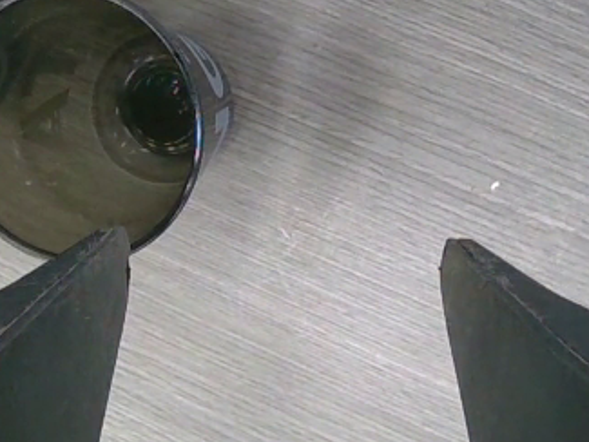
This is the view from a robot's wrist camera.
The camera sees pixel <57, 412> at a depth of 0.109 m.
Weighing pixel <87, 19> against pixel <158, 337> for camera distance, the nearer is pixel <87, 19>.
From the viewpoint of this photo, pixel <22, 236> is 0.235 m away.
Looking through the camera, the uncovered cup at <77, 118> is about 0.296 m away.
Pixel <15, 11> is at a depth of 0.221 m.
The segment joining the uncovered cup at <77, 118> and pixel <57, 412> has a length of 0.209 m.
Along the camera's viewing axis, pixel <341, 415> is 0.330 m out.
